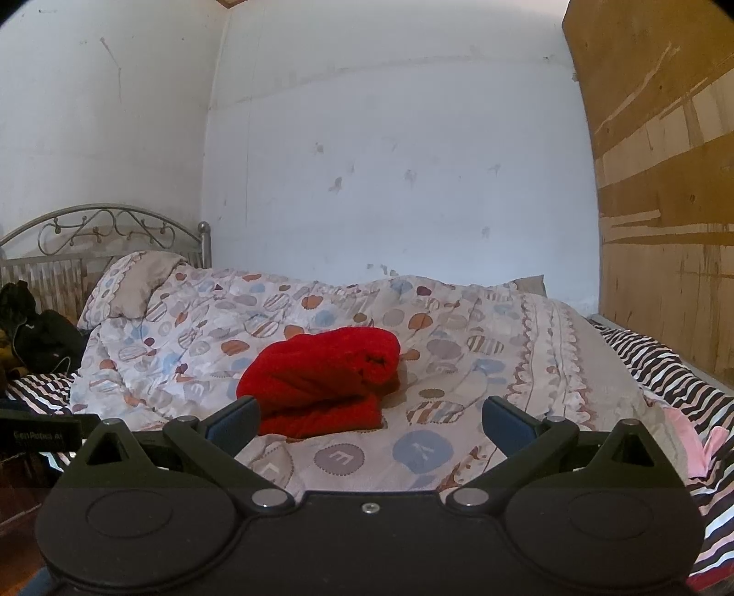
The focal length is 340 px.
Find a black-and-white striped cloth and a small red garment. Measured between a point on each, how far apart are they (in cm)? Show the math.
Black-and-white striped cloth: at (656, 367), depth ≈ 52.8 cm
Small red garment: at (312, 385), depth ≈ 41.0 cm
Difference in the image plane ≈ 66.7 cm
Depth difference = 52.8 − 41.0 = 11.8 cm
Distance = √(difference in the image plane² + depth difference²) = √(66.7² + 11.8²) = 67.7 cm
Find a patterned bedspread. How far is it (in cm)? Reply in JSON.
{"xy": [470, 342], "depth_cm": 70.1}
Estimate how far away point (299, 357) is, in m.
0.426
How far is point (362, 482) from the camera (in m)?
0.320
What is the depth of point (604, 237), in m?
1.356
